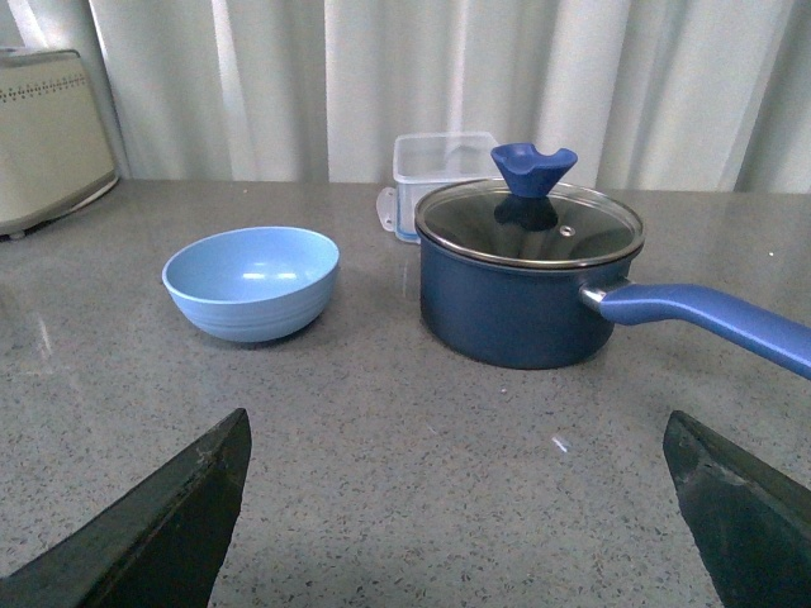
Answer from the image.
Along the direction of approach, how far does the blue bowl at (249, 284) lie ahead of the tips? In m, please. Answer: Roughly 0.323 meters.
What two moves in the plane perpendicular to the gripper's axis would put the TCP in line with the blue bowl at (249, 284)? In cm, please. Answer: Move 14.9 centimeters to the left and 13.5 centimeters down.
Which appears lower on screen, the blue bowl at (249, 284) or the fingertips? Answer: The fingertips are lower in the camera image.
